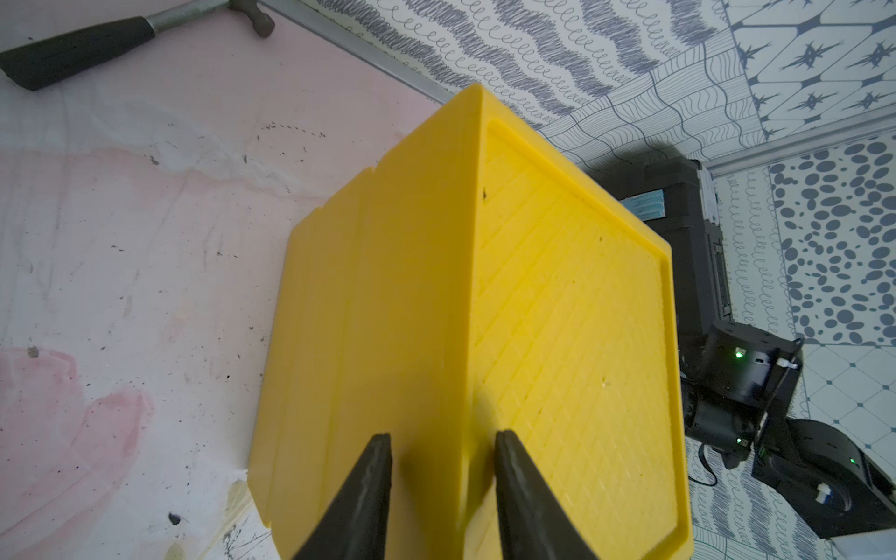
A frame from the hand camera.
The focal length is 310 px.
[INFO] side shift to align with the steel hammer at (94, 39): 8.8 in left
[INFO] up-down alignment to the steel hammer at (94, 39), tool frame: 4.9 in up
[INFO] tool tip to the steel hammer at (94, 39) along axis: 7.1 in
